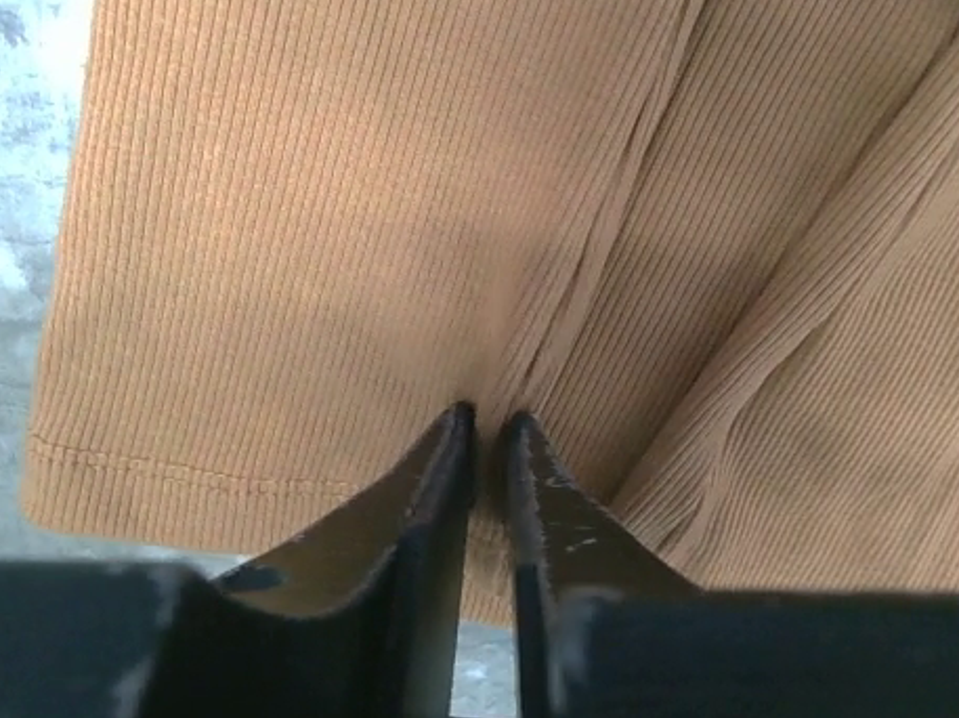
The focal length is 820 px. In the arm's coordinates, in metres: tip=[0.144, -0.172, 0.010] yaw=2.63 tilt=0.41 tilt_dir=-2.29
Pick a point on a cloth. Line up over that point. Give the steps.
Cloth: at (756, 154)
Going straight down, the gripper lands at: (488, 423)
Error right in the image ≈ 0.044 m
Error up in the image ≈ 0.050 m
Image right, in the arm's axes = (cos(yaw), sin(yaw)) = (cos(2.63), sin(2.63)) = (-0.872, 0.490)
Image up, in the arm's axes = (-sin(yaw), cos(yaw)) = (-0.490, -0.872)
Move = error right × image right + error up × image up = 0.044 × (-0.872, 0.490) + 0.050 × (-0.490, -0.872) = (-0.063, -0.022) m
New position = tip + move = (0.144, -0.172) + (-0.063, -0.022) = (0.081, -0.194) m
Distance to move = √((-0.063)² + (-0.022)²) = 0.067 m
Lined up before the move (within 0.02 m)? 0.067 ≥ 0.02, so no
